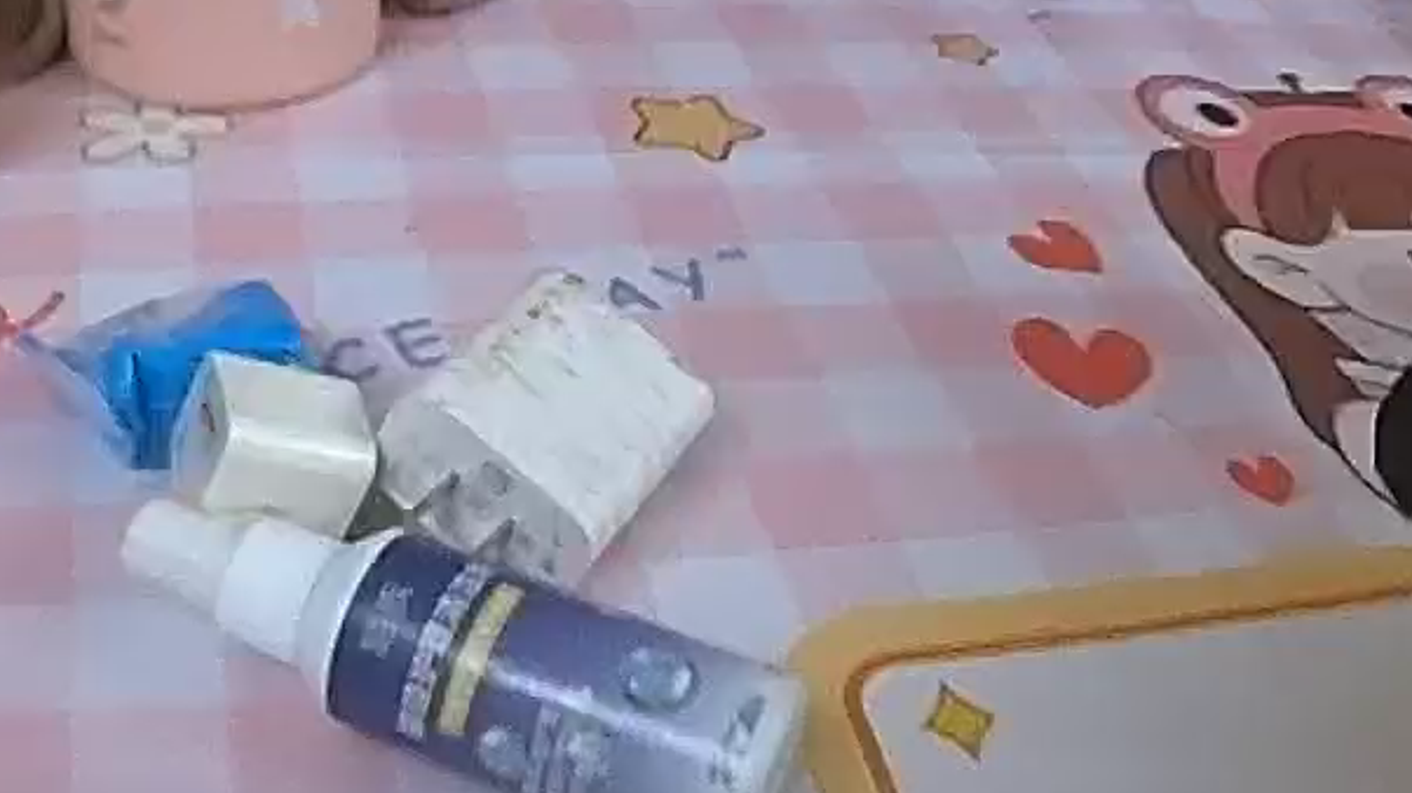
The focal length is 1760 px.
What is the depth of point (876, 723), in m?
0.30
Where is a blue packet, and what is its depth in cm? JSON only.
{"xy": [155, 341], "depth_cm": 33.3}
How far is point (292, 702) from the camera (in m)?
0.30
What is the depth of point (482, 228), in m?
0.42
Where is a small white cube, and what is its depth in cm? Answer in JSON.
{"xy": [282, 430], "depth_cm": 30.8}
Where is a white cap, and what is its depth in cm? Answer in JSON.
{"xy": [238, 575], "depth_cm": 28.8}
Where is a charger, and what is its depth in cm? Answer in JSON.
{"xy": [547, 430], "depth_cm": 31.1}
